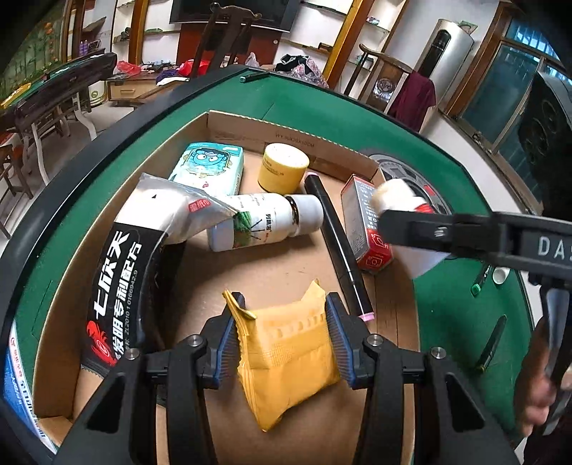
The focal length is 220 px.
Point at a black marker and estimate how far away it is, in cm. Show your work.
Location: (338, 246)
Opposite edges: (328, 251), (349, 243)
Apparent size = sqrt((349 - 328)**2 + (251 - 243)**2) = 22 px
Physical size ~ 1.7 cm
Distance = focal length * physical size / apparent size = 220 * 1.7 / 22 = 17.0 cm
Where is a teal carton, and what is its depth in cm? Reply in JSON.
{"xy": [208, 166], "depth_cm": 16.2}
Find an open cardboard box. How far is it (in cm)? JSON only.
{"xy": [271, 129], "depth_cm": 20.9}
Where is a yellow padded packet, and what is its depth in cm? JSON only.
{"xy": [286, 361], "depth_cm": 9.3}
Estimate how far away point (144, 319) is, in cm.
7.6
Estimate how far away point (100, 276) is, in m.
0.076
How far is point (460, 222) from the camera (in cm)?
8.0
